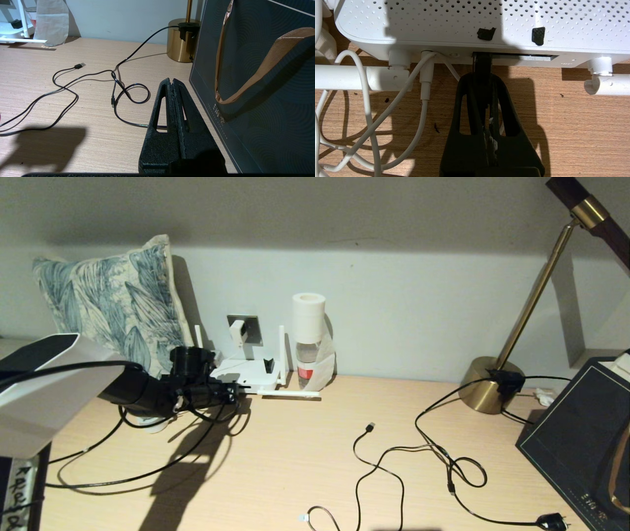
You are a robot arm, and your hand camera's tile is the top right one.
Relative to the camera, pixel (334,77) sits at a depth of 10 centimeters.
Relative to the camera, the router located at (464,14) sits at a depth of 10 centimeters.
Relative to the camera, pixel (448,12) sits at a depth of 10 centimeters.
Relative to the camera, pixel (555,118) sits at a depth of 15 centimeters.
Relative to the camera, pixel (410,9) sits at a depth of 10 centimeters.
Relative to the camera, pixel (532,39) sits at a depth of 10 centimeters.
